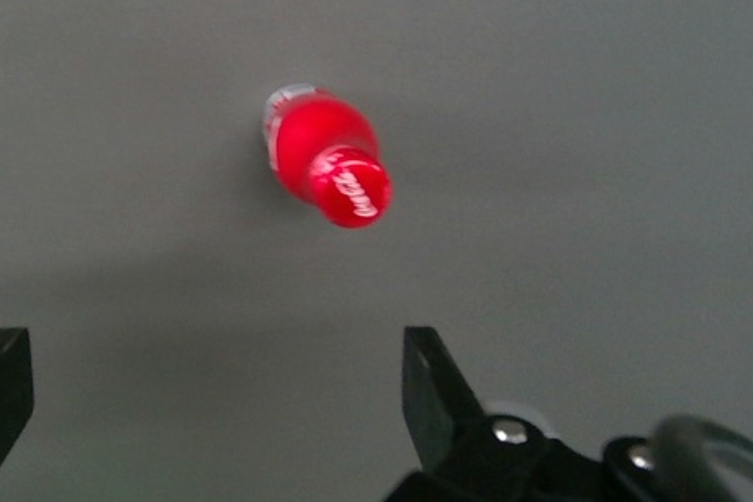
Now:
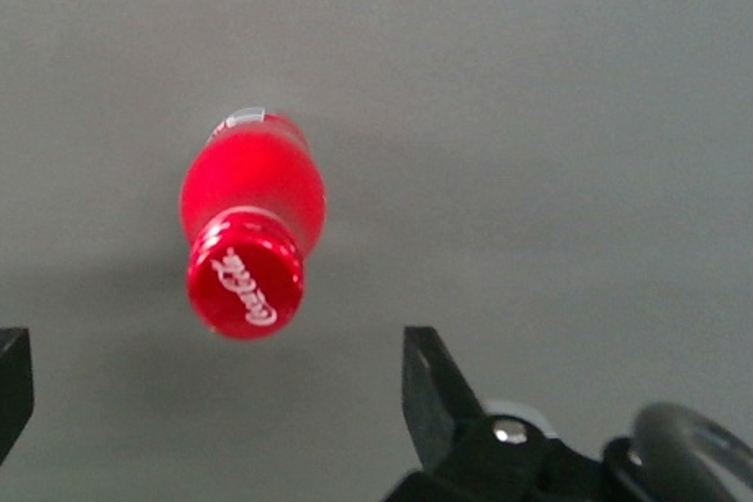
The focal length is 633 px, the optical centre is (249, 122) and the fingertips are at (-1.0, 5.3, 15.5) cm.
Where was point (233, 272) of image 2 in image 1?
[348, 182]
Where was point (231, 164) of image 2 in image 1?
[314, 119]
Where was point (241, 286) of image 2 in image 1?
[353, 192]
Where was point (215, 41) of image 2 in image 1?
[265, 35]
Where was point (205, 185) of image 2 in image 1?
[296, 136]
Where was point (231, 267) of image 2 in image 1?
[346, 179]
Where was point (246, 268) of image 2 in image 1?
[357, 180]
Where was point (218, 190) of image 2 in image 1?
[310, 138]
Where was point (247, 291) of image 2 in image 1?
[357, 195]
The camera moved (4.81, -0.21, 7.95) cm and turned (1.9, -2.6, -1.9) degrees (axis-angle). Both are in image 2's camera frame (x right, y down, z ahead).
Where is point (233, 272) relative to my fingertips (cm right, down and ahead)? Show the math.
In image 1: (348, 182)
Lens distortion: small
With the camera's turn undone = (348, 182) rotated by (-1.9, 2.6, 1.9) degrees = (376, 208)
Disparity in x = 376 - 233 = 143 px
Pixels from centre = 376 - 249 = 127 px
Depth = (focal length * move right - pixels from centre * move ahead) / disparity = (633 * 4.81 - 127 * 7.95) / 143 = (3044.73 - 1009.65) / 143 = 2035.08 / 143 = 14.2 cm
Right of the camera = (x - centre x) * depth / focal length = (233 - 249) * 14.2 / 633 = -0.4 cm
Down from the camera = (y - centre y) * depth / focal length = (272 - 122) * 14.2 / 633 = 3.4 cm
From the fingertips = (right, down, depth) - fingertips = (-0.4, 3.4, 14.2) - (-1.0, 5.3, 15.5) = (0.6, -1.9, -1.3) cm
Between the fingers? no
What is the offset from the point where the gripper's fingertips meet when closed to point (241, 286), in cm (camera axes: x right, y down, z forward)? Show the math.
In image 1: (353, 192)
Lens distortion: small
With the camera's turn undone = (353, 192) rotated by (-1.9, 2.6, 1.9) degrees = (380, 218)
Disparity in x = 380 - 241 = 139 px
Pixels from centre = 380 - 249 = 131 px
Depth = (focal length * move right - pixels from centre * move ahead) / disparity = (633 * 4.81 - 131 * 7.95) / 139 = (3044.73 - 1041.45) / 139 = 2003.28 / 139 = 14.4 cm
Right of the camera = (x - centre x) * depth / focal length = (241 - 249) * 14.4 / 633 = -0.2 cm
Down from the camera = (y - centre y) * depth / focal length = (286 - 122) * 14.4 / 633 = 3.7 cm
From the fingertips = (right, down, depth) - fingertips = (-0.2, 3.7, 14.4) - (-1.0, 5.3, 15.5) = (0.8, -1.6, -1.1) cm
Between the fingers? maybe
